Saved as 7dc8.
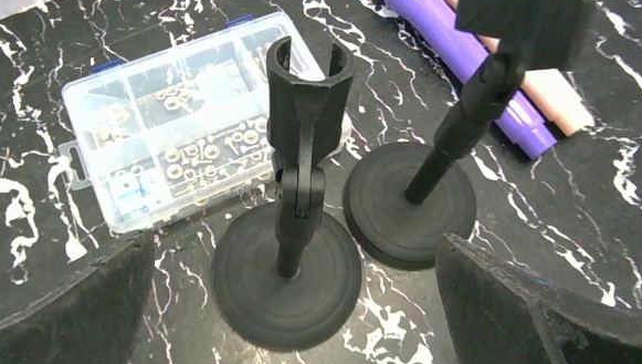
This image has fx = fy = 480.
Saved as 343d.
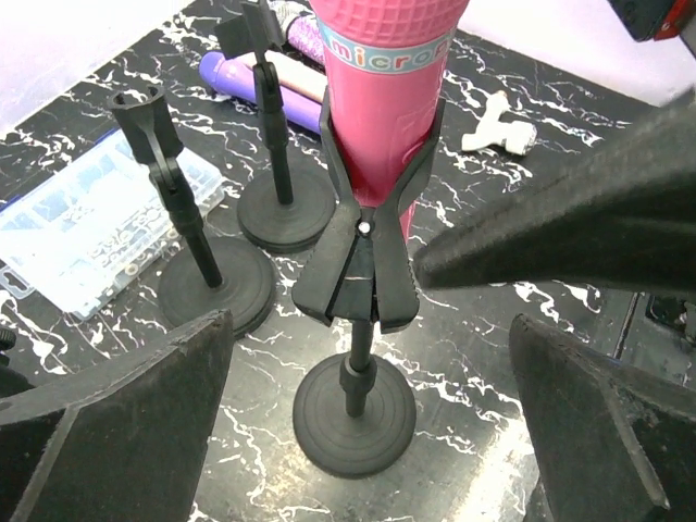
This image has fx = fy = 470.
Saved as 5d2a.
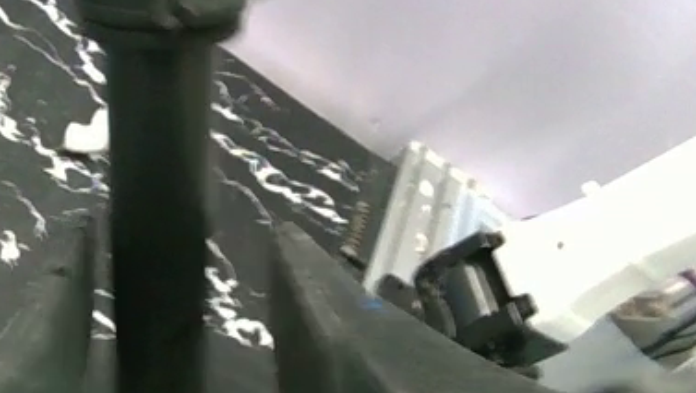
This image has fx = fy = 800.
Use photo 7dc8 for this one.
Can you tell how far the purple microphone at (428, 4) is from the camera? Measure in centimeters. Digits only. 44.9
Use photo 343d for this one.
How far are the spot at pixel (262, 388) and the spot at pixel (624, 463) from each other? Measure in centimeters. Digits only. 38.8
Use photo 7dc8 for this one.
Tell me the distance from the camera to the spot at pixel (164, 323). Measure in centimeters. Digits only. 35.0
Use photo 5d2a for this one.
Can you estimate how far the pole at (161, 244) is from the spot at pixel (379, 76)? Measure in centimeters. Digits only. 67.8
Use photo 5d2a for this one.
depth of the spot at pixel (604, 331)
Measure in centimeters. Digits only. 82.3
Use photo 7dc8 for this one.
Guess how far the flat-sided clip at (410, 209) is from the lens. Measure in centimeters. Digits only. 38.5
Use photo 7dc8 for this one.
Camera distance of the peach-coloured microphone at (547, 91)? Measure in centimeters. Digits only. 43.6
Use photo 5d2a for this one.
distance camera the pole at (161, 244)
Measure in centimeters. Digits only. 12.1
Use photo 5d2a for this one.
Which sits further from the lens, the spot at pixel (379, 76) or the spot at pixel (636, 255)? spot at pixel (379, 76)
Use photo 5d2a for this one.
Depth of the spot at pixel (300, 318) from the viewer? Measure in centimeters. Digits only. 10.3
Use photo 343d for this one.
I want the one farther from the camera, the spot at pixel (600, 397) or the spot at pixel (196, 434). spot at pixel (196, 434)
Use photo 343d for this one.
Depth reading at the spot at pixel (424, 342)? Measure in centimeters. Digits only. 46.0
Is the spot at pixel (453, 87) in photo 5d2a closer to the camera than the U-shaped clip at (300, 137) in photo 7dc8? Nope.
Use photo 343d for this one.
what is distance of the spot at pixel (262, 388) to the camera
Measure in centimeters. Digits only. 43.6
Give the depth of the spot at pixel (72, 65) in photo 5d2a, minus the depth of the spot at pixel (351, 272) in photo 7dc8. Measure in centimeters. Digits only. 23.6
